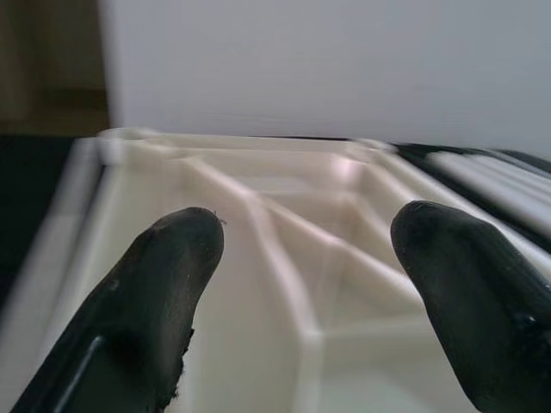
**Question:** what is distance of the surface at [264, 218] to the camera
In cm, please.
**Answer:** Looks like 31.7 cm.

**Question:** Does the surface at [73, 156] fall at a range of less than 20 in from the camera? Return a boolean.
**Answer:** True

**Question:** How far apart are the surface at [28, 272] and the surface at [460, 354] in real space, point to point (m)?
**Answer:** approx 0.267 m

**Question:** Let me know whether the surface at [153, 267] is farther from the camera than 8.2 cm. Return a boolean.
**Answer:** False

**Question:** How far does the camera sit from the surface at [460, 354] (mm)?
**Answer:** Maybe 71 mm.

